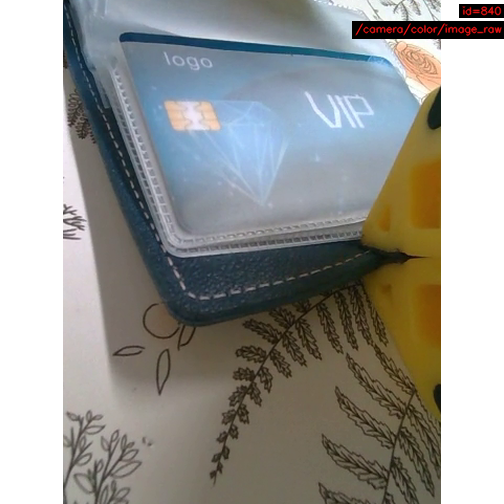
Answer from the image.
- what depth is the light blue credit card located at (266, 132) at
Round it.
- 9 cm
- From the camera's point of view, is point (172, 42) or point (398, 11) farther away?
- point (398, 11)
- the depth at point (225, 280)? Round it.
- 7 cm
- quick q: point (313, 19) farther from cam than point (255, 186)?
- yes
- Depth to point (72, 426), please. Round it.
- 6 cm
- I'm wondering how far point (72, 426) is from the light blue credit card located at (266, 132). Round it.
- 7 cm
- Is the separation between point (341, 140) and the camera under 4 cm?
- no
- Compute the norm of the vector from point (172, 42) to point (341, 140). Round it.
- 5 cm
